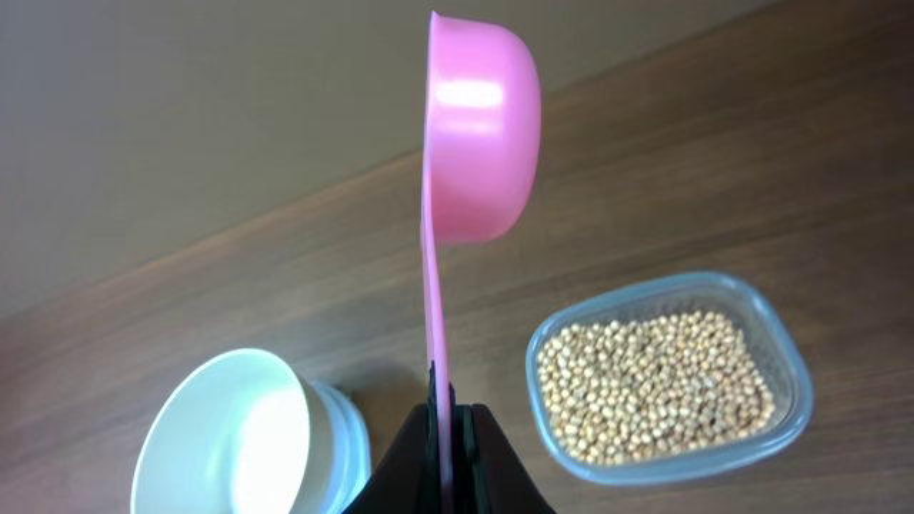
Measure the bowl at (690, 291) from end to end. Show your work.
Real size ≈ 16.0 cm
Opposite edges: (533, 412), (797, 351)
Size in the image = sqrt((797 - 533)^2 + (412 - 351)^2) = 271 px
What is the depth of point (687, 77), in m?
0.475
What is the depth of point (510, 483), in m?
0.062
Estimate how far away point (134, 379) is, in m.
0.572
